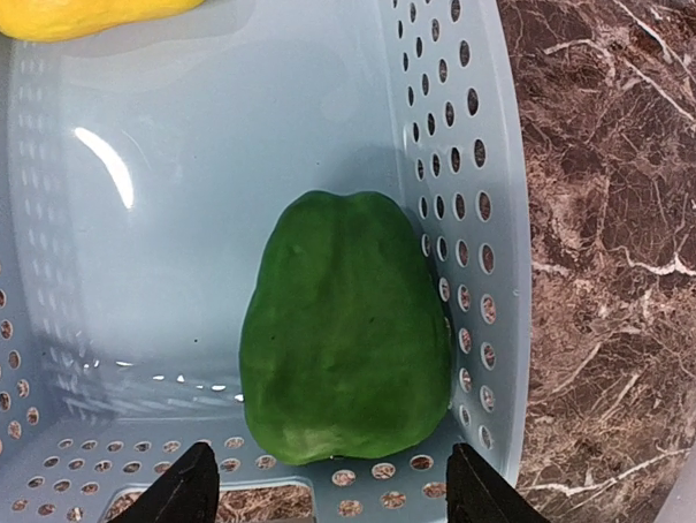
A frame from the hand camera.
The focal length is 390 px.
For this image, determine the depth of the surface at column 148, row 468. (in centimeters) ~13.3cm.
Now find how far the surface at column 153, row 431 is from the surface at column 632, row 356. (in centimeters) ~28.3cm.
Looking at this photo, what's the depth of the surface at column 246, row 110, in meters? ~0.157m.
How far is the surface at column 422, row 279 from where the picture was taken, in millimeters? ~122mm.
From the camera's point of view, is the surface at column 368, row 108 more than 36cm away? No.
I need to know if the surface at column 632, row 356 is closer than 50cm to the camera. Yes.
